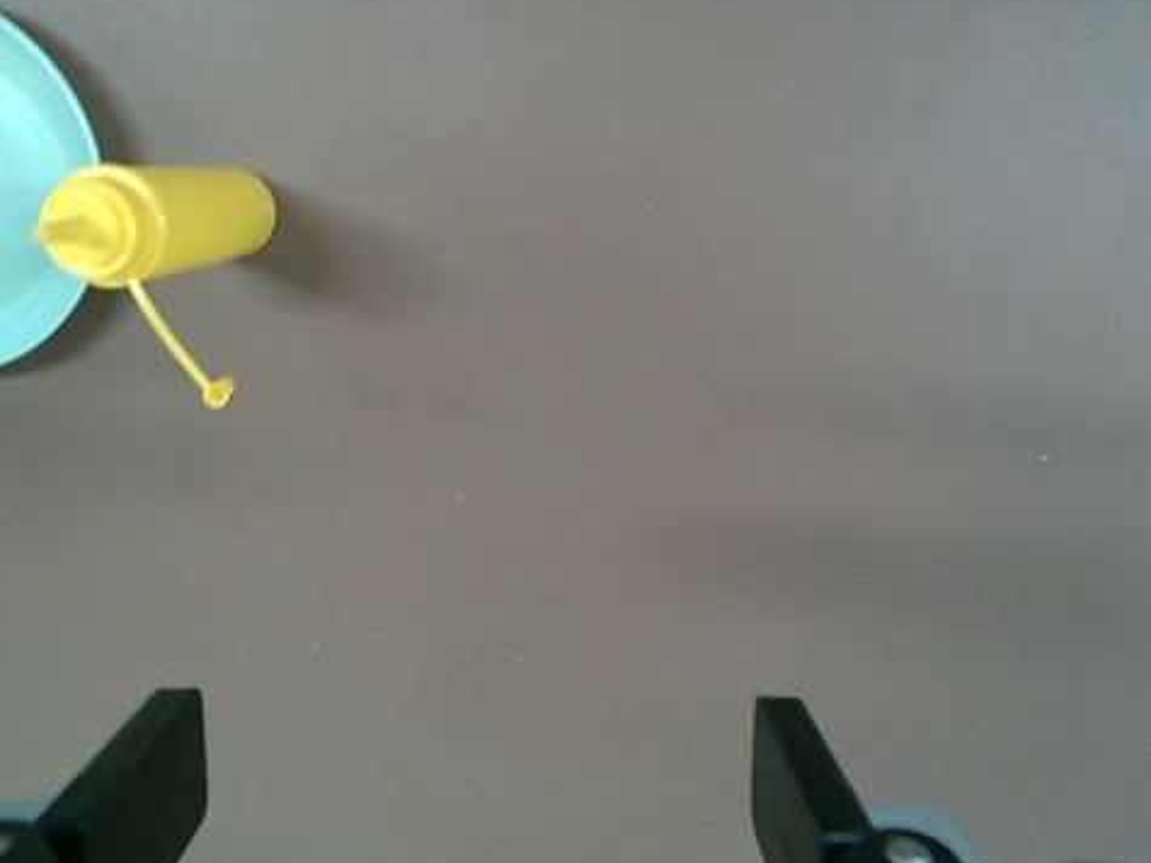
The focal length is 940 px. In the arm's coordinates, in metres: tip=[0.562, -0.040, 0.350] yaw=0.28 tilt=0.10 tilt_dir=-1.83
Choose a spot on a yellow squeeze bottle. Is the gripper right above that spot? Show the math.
Yellow squeeze bottle: at (119, 226)
Where the gripper would land: (555, 355)
Gap right in the picture ≈ -0.158 m
Gap up in the picture ≈ 0.078 m
Picture right, in the arm's axes = (cos(yaw), sin(yaw)) = (cos(0.28), sin(0.28)) = (0.961, 0.276)
Picture up, in the arm's axes = (-sin(yaw), cos(yaw)) = (-0.276, 0.961)
Move = gap right × picture right + gap up × picture up = -0.158 × (0.961, 0.276) + 0.078 × (-0.276, 0.961) = (-0.173, 0.031) m
New position = tip + move = (0.562, -0.040) + (-0.173, 0.031) = (0.389, -0.009) m
Distance to move = √((-0.173)² + 0.031²) = 0.176 m
Lined up (within 0.02 m)? 0.176 ≥ 0.02, so no
